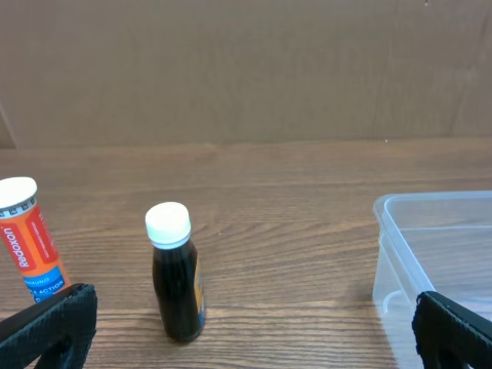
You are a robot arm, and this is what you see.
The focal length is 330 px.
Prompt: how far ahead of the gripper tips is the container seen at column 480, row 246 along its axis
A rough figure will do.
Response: roughly 0.17 meters

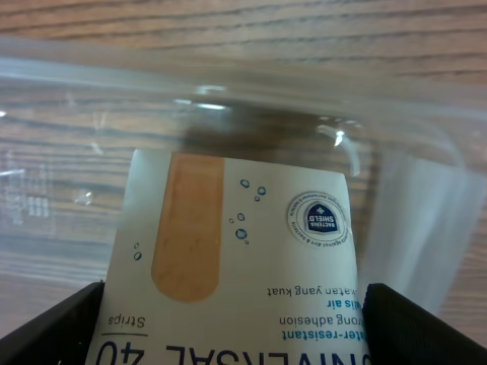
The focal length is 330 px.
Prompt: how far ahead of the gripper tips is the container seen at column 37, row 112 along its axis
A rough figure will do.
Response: roughly 0.10 meters

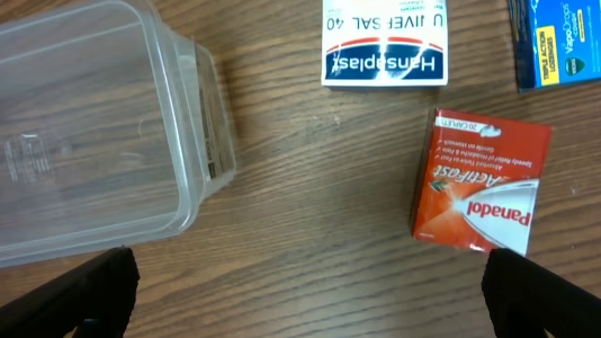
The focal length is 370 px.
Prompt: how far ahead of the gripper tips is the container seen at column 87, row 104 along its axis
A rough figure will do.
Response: roughly 0.22 meters

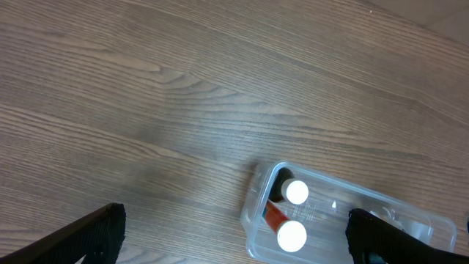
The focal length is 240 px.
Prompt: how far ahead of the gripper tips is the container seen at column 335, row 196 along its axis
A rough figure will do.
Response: roughly 0.27 meters

